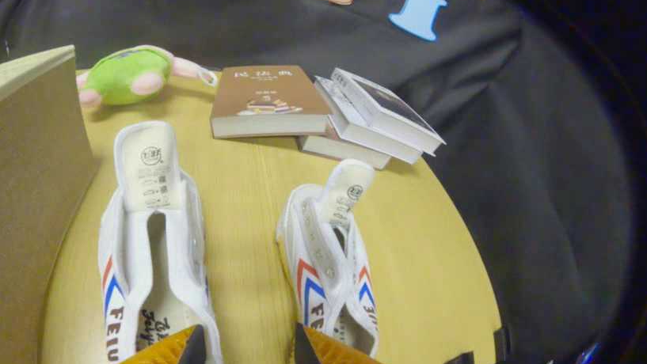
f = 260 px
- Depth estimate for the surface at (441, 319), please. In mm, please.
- I'd say 295 mm.
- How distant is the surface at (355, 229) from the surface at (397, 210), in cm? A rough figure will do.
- approx 19 cm
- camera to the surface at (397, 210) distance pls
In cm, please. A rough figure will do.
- Looks like 42 cm.
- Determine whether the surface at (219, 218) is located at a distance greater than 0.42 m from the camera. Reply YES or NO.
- NO
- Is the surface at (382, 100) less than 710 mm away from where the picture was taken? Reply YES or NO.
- YES
